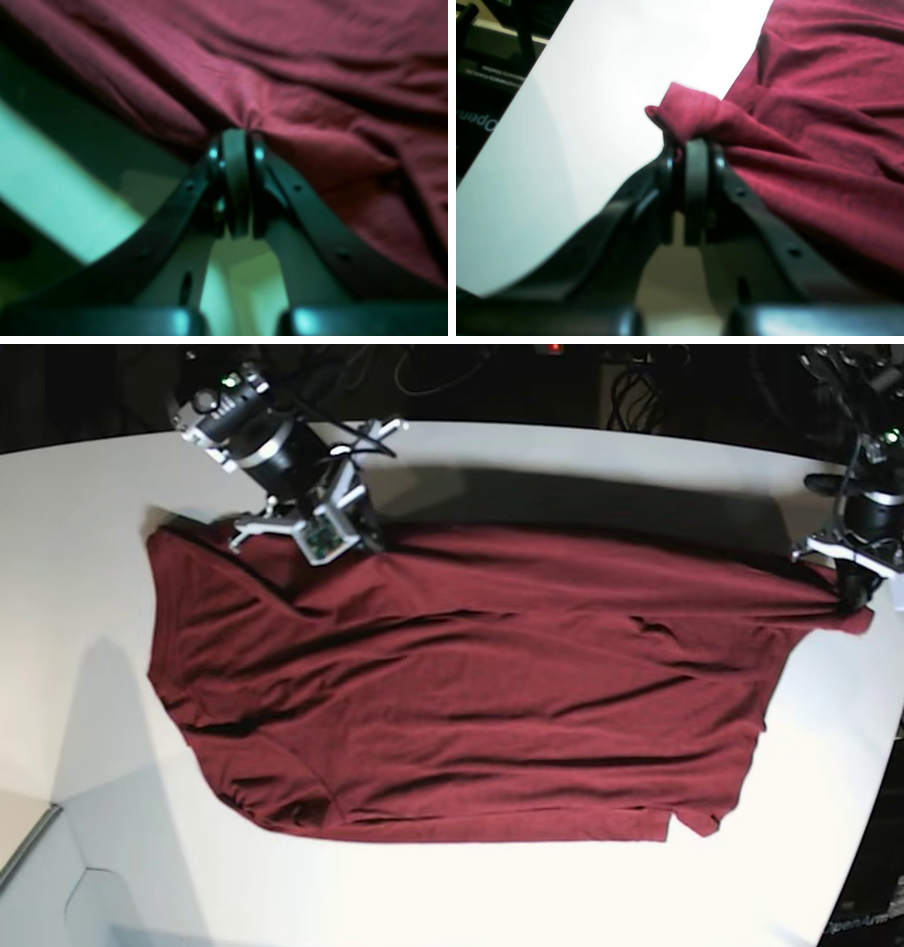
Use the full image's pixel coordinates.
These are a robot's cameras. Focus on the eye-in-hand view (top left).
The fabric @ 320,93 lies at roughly 203 millimetres from the camera.
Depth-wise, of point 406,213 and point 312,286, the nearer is point 312,286.
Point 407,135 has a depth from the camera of 188 millimetres.
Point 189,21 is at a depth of 234 millimetres.
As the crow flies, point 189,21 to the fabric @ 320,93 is 135 millimetres.
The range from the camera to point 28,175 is 203 millimetres.
